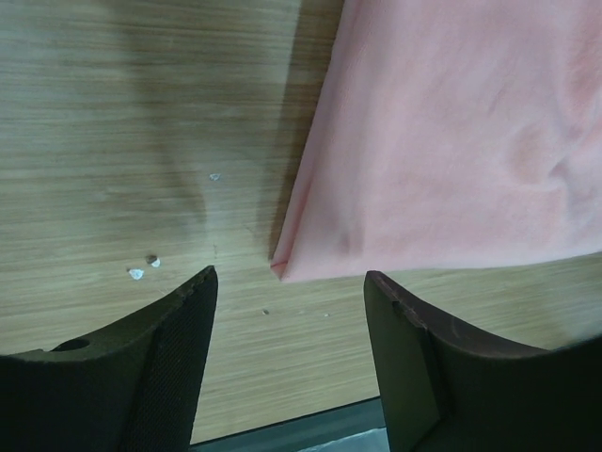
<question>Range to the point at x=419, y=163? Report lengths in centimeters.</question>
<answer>15.6 cm.</answer>
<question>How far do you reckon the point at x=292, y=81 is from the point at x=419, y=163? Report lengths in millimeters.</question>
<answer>My estimate is 67 mm.</answer>
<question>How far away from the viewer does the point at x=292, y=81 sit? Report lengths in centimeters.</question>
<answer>Depth: 12.1 cm.</answer>
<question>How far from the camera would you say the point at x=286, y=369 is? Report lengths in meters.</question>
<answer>I'd say 0.284 m.</answer>
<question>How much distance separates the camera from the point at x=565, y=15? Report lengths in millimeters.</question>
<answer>Looks like 124 mm.</answer>
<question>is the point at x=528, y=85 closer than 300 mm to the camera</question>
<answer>Yes</answer>
